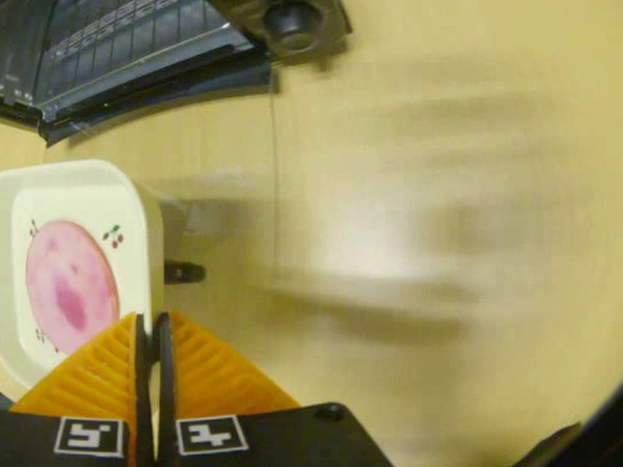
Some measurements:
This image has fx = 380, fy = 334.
Question: Along the viewing direction, how far away is the table at 445,130?
Answer: around 23.8 centimeters

Question: Is point 421,177 or is the plate at 34,195 the farther one from the camera?
Answer: point 421,177

Question: Which of point 173,348 and point 328,42 is at the front, depth-wise?
Answer: point 173,348

Question: Give the depth of point 361,198 relative to the camera.
Answer: around 25.8 centimeters

Question: Let me check the distance from the table at 445,130 to the plate at 34,195.
Answer: around 27.1 centimeters

Question: From the camera, how far is point 94,112?
Answer: around 30.3 centimeters

